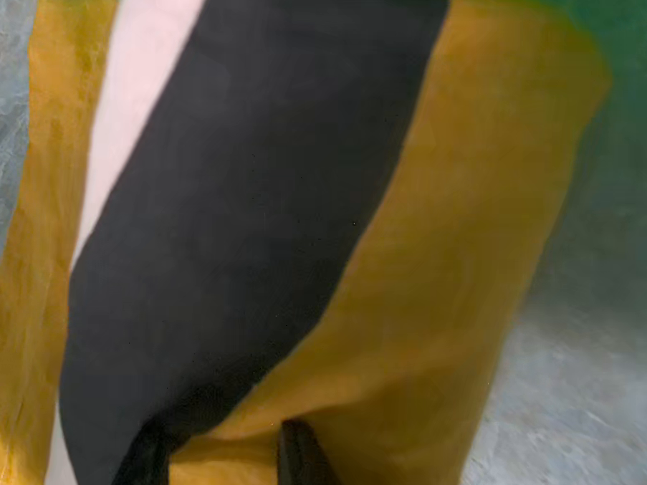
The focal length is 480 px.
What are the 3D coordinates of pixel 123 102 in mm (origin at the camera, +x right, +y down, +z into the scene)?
(-33, -21, 72)

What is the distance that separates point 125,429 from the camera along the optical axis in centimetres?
9.6

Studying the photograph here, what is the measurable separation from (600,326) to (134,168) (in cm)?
11.4

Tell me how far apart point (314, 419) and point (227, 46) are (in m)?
0.070

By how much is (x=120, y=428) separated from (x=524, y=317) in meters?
0.101

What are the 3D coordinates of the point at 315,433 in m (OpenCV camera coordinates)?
(-0.003, 0.035, 0.103)

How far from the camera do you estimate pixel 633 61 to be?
0.130m

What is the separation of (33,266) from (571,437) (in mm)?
195

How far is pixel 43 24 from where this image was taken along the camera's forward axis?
0.173 m

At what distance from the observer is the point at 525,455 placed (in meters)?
0.142

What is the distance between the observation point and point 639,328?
13.3 centimetres

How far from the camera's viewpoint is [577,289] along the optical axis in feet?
0.451

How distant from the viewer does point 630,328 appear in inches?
5.27

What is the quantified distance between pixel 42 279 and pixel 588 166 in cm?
19.5

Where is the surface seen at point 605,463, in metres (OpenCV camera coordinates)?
(0.062, 0.046, 0.137)

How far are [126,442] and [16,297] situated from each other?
0.145 m

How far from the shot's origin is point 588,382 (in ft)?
0.447

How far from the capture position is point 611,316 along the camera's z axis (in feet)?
0.443
